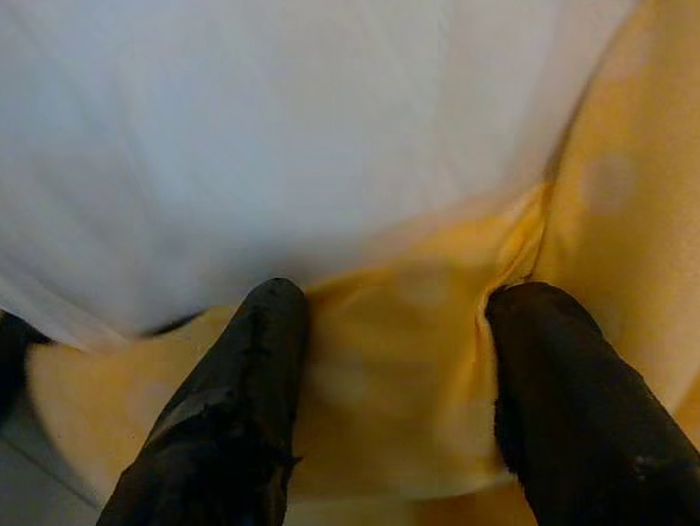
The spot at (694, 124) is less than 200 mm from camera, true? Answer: Yes.
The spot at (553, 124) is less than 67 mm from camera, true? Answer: No.
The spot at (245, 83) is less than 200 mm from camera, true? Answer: Yes.
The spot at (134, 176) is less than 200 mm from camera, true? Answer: Yes.
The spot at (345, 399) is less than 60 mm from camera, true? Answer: No.
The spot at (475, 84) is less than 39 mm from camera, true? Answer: No.
